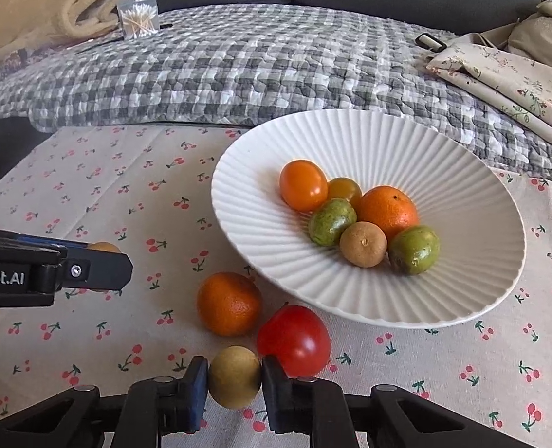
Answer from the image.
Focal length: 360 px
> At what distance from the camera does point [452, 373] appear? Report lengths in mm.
176 millimeters or so.
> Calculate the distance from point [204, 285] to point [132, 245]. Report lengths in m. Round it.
0.10 meters
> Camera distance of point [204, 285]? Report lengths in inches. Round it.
It's about 8 inches away.
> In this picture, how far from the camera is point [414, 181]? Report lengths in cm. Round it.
Around 28 centimeters.
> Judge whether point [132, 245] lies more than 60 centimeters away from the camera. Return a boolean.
false
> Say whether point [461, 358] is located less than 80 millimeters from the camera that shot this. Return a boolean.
false
